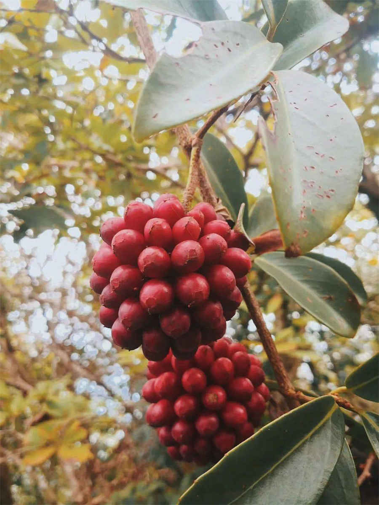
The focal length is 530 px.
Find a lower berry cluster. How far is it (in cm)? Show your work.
Location: (205, 400)
Edge pixels: (158, 436), (259, 361)
Apparent size = √((259 − 158)² + (436 − 361)²) = 126 px
Actual size ≈ 4.0 cm
Distance from the camera = focal length × actual size ÷ apparent size = 530 × 4.0 ÷ 126 = 16.8 cm
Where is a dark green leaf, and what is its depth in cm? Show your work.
Location: (315, 290)
Edge pixels: (268, 253), (358, 323)
Apparent size = √((358 − 268)² + (323 − 253)²) = 114 px
Actual size ≈ 3.8 cm
Distance from the camera = focal length × actual size ÷ apparent size = 530 × 3.8 ÷ 114 = 17.7 cm
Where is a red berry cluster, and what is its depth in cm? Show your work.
Location: (169, 277)
Edge pixels: (143, 351), (200, 203)
Apparent size = √((200 − 143)² + (351 − 203)²) = 159 px
Actual size ≈ 4.0 cm
Distance from the camera = focal length × actual size ÷ apparent size = 530 × 4.0 ÷ 159 = 13.3 cm
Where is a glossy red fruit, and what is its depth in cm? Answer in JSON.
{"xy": [128, 245], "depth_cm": 13.0}
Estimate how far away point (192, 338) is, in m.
0.13
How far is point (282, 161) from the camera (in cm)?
11.0
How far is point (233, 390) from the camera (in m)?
0.17
